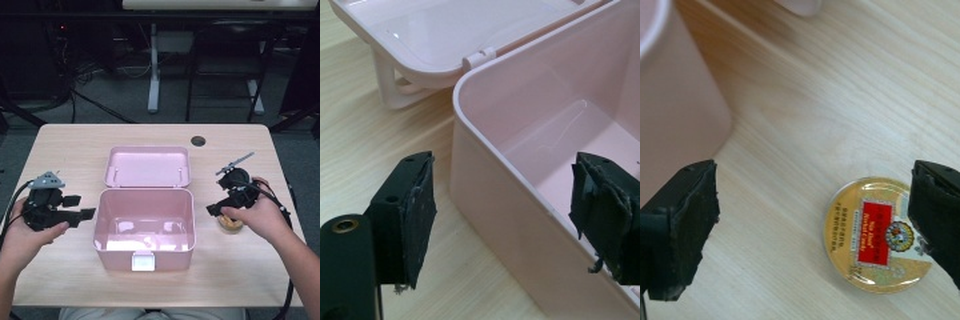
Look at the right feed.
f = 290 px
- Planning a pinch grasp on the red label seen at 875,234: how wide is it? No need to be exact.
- 15 mm, roughly.
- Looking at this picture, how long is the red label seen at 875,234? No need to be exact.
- About 36 mm.
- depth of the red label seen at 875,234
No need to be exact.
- About 176 mm.
